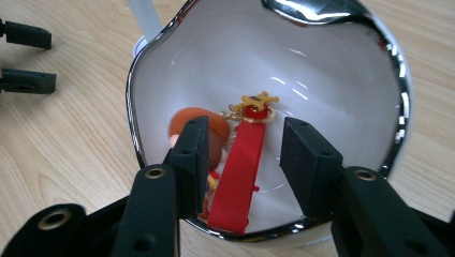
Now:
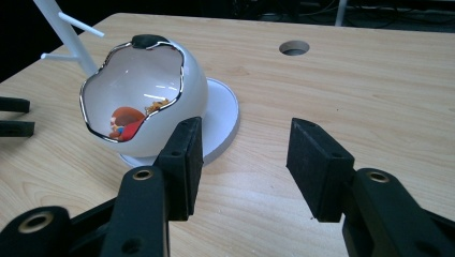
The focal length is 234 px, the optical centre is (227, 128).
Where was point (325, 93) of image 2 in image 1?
out of view
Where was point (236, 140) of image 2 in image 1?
hidden
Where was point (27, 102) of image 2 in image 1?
[48, 34]
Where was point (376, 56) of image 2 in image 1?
out of view
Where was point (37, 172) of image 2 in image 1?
[57, 161]
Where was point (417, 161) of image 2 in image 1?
out of view
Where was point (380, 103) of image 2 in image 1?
out of view
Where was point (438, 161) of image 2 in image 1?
out of view
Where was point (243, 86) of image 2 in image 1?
hidden
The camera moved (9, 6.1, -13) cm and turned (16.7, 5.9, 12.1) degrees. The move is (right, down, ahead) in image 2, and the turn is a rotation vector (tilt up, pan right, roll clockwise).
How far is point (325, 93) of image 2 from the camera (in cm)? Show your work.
Same point in image 1: out of view, so can't triangulate
Estimated depth ≈ 30.8 cm
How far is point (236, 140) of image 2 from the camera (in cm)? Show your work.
Same point in image 1: hidden, so can't triangulate
Estimated depth ≈ 28.0 cm
